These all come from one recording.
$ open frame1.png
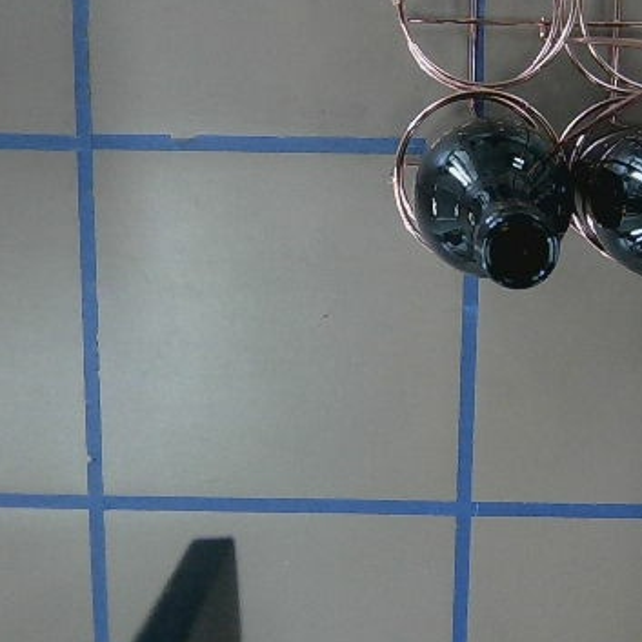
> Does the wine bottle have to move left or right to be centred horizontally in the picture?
left
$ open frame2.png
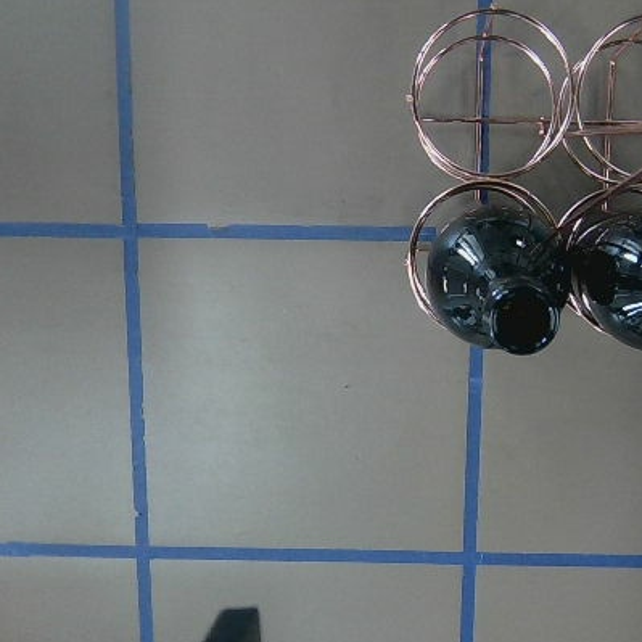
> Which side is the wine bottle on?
right
